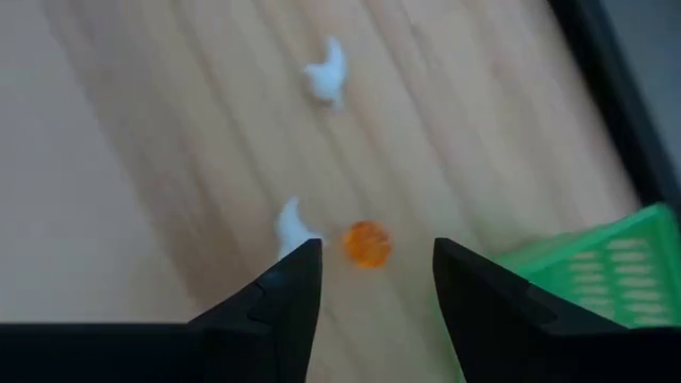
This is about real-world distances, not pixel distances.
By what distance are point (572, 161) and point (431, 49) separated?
0.12 metres

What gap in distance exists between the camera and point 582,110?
9.30 inches

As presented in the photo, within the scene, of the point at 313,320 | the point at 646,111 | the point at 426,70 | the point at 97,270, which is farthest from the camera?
the point at 646,111

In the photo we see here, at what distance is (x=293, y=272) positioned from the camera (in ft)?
0.26

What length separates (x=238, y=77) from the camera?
0.17 m

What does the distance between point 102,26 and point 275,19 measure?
0.253 ft

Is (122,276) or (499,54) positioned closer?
(122,276)

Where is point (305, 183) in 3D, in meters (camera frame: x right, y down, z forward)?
(-0.019, -0.005, 0.173)

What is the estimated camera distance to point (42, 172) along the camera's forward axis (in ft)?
0.46

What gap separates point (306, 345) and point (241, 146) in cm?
10.8

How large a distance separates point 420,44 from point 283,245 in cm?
13.9

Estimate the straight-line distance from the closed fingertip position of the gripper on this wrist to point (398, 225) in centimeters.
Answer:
8.0

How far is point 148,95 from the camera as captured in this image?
6.09 inches

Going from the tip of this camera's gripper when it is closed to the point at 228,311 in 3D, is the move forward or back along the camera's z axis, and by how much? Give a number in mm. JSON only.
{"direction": "back", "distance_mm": 47}

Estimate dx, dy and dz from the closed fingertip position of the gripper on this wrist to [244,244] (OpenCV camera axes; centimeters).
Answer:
(-5.8, 0.6, 5.3)

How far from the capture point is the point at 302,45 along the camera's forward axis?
0.587ft

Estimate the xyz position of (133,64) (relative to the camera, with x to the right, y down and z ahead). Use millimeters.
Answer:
(-95, -58, 154)

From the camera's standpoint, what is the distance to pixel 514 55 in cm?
22.2

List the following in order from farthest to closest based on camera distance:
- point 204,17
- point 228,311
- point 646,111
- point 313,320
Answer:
1. point 646,111
2. point 204,17
3. point 313,320
4. point 228,311

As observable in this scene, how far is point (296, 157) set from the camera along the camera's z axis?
17.3 centimetres

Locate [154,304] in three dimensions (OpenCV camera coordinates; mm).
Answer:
(-82, 49, 148)

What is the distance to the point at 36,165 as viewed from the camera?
0.14 metres

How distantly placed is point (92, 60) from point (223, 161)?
0.07 metres

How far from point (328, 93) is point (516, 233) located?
0.14m

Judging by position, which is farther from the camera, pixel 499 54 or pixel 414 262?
pixel 499 54

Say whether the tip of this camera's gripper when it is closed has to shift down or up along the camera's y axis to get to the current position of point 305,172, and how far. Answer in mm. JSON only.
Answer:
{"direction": "up", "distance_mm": 28}
